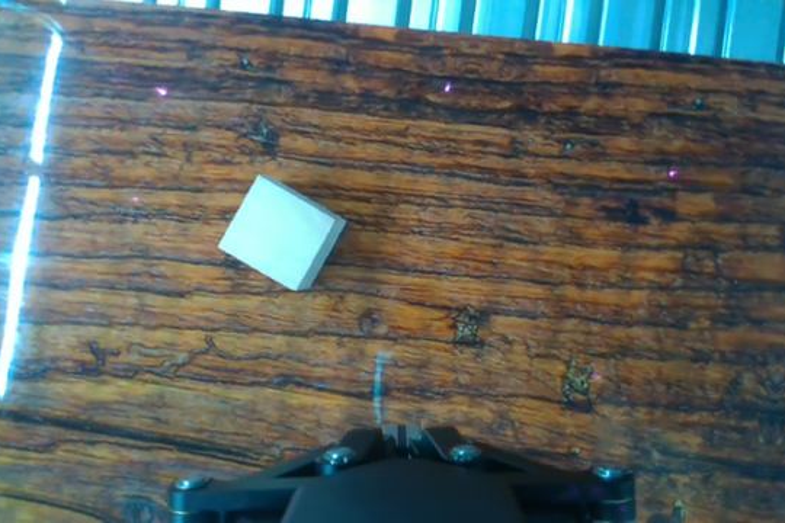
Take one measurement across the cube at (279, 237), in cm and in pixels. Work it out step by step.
Real size ≈ 4.9 cm
Opposite edges: (260, 272), (303, 196)
Size in pixels = √((303 − 260)² + (272 − 196)²) = 87 px
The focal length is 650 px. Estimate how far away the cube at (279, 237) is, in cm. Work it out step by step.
Depth = focal length × real size ÷ size in pixels = 650 × 4.9 ÷ 87 = 36.6 cm
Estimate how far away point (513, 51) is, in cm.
41.6
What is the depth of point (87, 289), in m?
0.415
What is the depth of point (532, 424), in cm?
41.3
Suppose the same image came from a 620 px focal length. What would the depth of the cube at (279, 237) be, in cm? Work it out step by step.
Depth = focal length × real size ÷ size in pixels = 620 × 4.9 ÷ 87 = 34.9 cm
